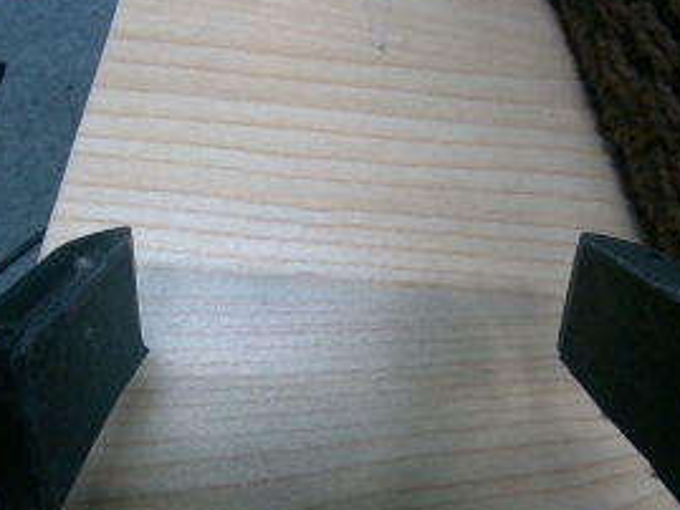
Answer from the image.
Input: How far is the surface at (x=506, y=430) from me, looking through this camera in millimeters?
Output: I'd say 113mm.
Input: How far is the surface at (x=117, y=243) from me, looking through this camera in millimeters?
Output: I'd say 83mm.
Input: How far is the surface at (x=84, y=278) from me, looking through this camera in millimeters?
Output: I'd say 74mm.
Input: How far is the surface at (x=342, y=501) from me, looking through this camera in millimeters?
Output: I'd say 100mm.
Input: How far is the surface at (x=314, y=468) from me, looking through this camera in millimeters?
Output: I'd say 102mm.
